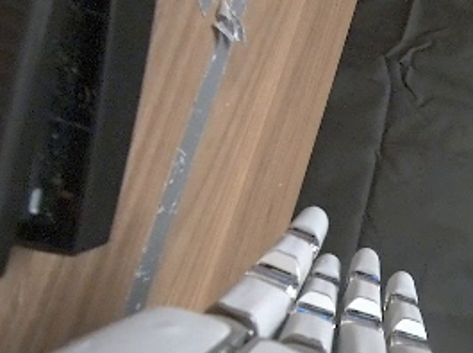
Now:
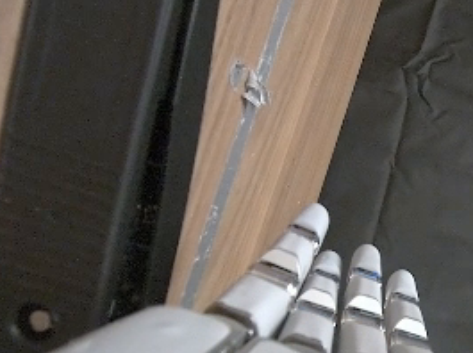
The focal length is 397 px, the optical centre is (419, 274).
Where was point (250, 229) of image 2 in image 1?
[226, 195]
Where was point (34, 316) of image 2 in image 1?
out of view
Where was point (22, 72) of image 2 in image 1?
out of view
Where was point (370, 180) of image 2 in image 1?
[355, 170]
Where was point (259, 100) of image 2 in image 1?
[233, 35]
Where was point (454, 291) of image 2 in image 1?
[448, 282]
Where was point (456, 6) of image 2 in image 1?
out of view
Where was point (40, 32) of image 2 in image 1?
out of view
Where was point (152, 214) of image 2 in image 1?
[93, 88]
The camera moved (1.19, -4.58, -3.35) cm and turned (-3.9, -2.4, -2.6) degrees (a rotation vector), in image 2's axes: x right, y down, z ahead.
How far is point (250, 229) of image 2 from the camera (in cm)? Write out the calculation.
In image 1: (226, 195)
Lens distortion: small, but non-square pixels can throw off triangulation
Estimated depth ≈ 33.4 cm
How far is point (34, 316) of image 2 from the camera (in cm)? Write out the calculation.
In image 1: out of view, so can't triangulate
Estimated depth ≈ 13.1 cm
